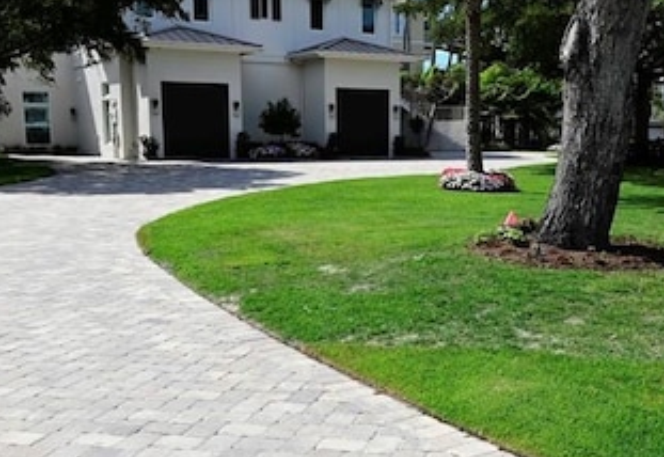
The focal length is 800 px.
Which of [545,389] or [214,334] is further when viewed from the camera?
[214,334]

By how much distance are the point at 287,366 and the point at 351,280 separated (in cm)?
238

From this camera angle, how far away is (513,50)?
891 inches

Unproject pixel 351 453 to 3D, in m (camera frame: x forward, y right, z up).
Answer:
(4.59, 0.12, -1.24)

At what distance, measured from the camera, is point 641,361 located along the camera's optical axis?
569 centimetres

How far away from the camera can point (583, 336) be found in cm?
632

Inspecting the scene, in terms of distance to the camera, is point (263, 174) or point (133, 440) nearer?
point (133, 440)

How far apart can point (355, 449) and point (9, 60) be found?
24298mm

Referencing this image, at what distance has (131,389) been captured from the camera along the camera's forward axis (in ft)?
19.0

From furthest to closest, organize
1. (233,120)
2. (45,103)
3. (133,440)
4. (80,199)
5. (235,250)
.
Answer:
(45,103) > (233,120) > (80,199) > (235,250) > (133,440)

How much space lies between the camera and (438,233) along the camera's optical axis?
10.8 meters

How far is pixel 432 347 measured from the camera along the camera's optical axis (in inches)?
248

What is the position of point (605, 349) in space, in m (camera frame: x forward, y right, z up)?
(6.02, 2.08, -0.92)

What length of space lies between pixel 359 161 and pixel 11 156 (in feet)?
47.9

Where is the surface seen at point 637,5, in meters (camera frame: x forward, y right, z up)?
(7.97, 3.20, 2.33)

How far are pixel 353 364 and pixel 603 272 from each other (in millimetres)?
3419

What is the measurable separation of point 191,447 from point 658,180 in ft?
61.9

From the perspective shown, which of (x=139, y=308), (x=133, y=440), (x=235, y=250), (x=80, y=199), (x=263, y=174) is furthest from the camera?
(x=263, y=174)

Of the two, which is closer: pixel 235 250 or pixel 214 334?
pixel 214 334

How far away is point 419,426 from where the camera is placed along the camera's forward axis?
4960 mm

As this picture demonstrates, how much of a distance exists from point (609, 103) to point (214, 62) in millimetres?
24486

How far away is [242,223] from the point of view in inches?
512

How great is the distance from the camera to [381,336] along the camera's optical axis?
21.9 ft
